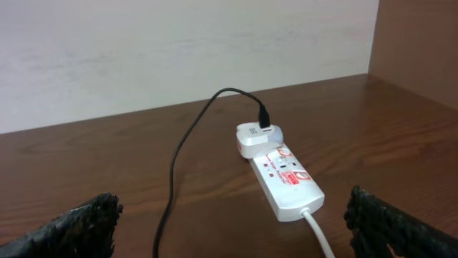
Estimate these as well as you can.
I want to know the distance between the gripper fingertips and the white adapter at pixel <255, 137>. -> 10.0 inches
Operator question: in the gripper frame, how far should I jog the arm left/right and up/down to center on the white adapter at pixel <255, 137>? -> right: 1.6 inches and down: 3.4 inches
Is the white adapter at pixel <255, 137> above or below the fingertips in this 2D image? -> above
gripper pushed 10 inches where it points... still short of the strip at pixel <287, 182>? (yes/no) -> no
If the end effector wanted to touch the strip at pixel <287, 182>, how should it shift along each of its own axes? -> right: 3.0 inches, down: 4.6 inches and forward: 6.8 inches
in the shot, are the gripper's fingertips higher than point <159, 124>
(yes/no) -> no
